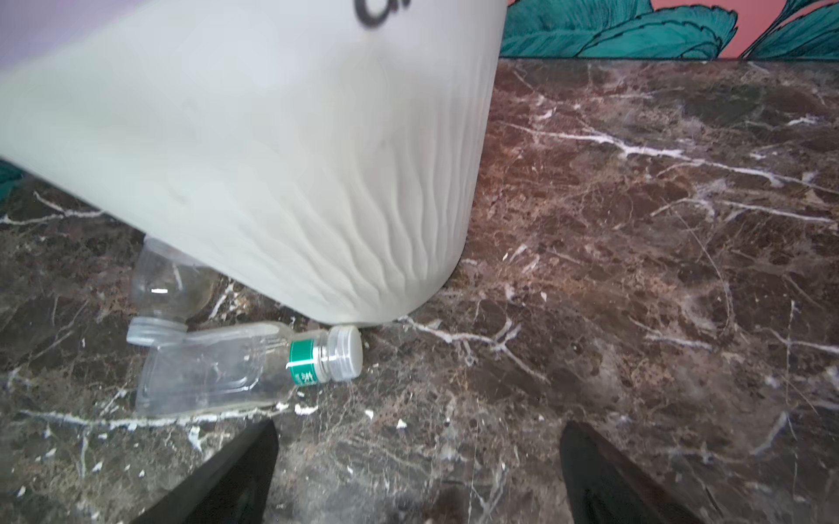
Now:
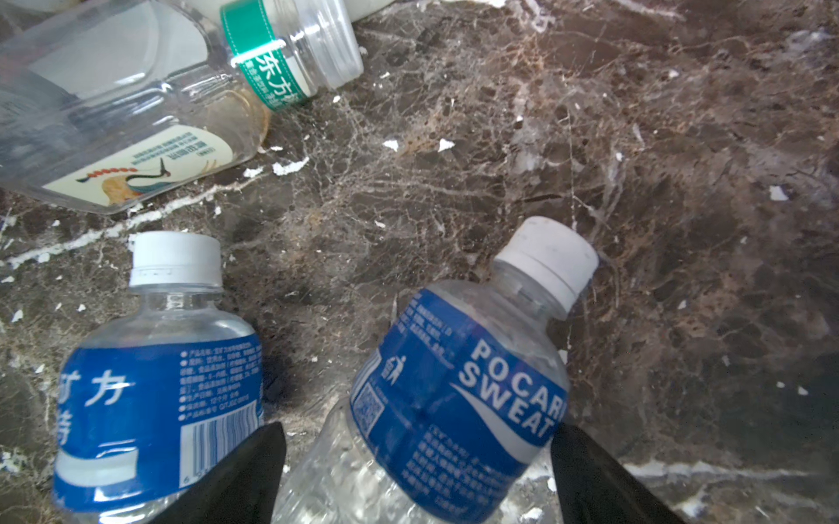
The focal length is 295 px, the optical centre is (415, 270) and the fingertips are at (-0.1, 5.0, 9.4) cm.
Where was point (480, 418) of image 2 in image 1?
out of view
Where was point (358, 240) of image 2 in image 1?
[334, 477]
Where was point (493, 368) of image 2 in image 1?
out of view
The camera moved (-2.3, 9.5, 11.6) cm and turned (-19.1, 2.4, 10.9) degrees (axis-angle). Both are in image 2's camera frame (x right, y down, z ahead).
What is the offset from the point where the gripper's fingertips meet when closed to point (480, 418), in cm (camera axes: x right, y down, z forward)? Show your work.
Same point in image 1: out of view, so can't triangulate
Estimated depth ≈ 7.9 cm
Right of the camera ≈ 1.7 cm
Down from the camera ≈ 3.7 cm
Offset = (right, down, depth) - fingertips = (1.7, 3.7, 7.9) - (-0.1, 5.0, 9.4) = (1.8, -1.3, -1.5) cm
Is that point where the fingertips would close? no
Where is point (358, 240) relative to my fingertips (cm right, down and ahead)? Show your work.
Same point in image 1: (334, 477)
Lens distortion: small, but non-square pixels can throw off triangulation
Estimated depth ≈ 15.4 cm
Right of the camera = (x - centre x) · depth / focal length = (358 - 415) · 15.4 / 295 = -3.0 cm
Down from the camera = (y - centre y) · depth / focal length = (240 - 270) · 15.4 / 295 = -1.6 cm
Offset = (right, down, depth) - fingertips = (-3.0, -1.6, 15.4) - (-0.1, 5.0, 9.4) = (-2.9, -6.6, 6.0) cm
Is that point where the fingertips would close? no
